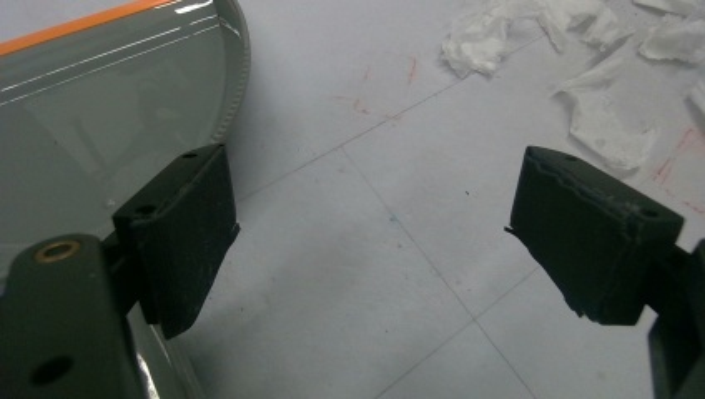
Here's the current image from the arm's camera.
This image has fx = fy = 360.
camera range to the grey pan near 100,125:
16.3 cm
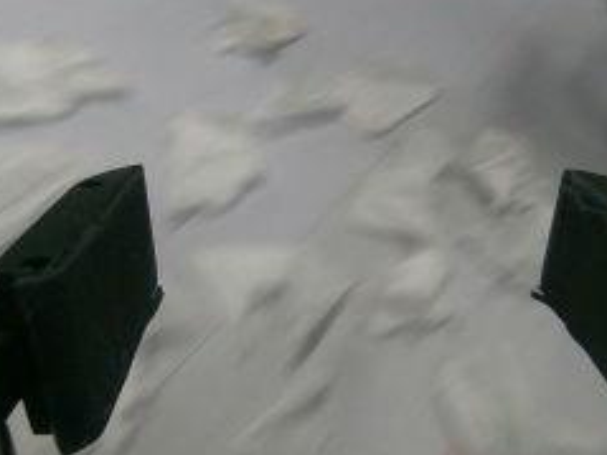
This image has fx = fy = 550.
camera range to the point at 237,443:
16.7 cm
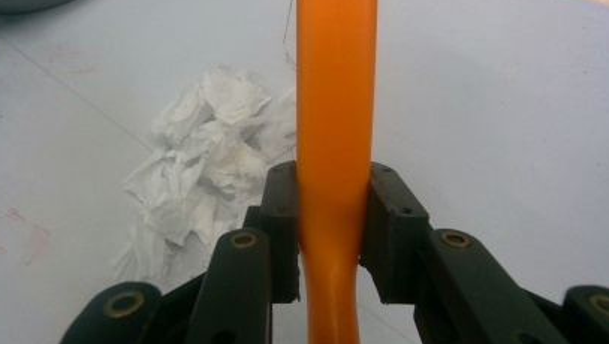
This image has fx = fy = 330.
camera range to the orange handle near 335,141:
8.9 cm
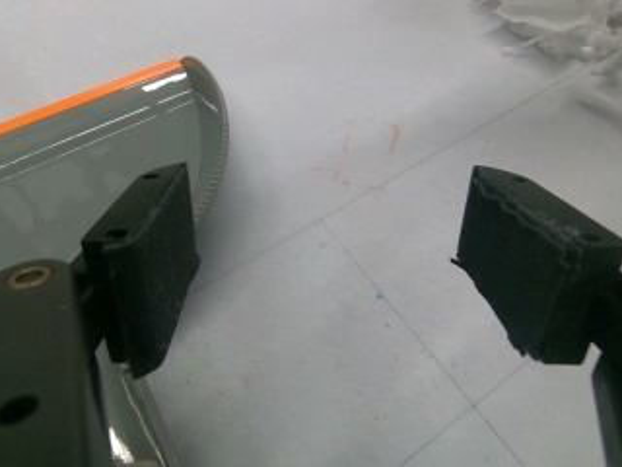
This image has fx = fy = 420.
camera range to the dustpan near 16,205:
18.7 cm
